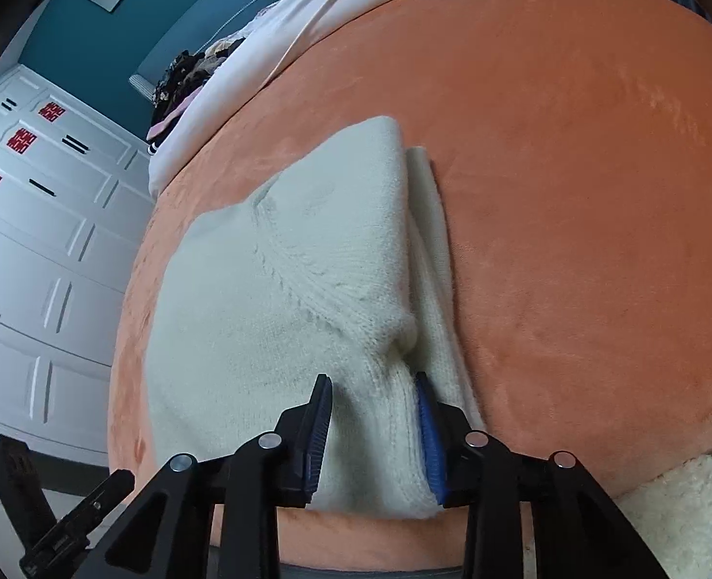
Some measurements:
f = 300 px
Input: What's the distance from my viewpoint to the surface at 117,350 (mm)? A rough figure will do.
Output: Its depth is about 570 mm.
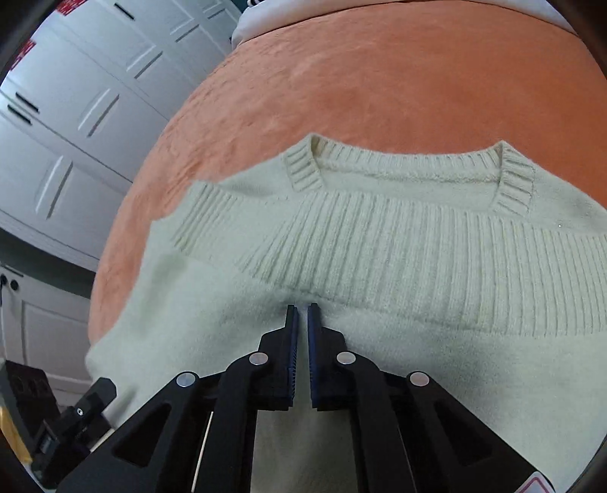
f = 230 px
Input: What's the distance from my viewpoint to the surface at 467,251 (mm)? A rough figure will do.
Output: Its depth is about 92 mm.
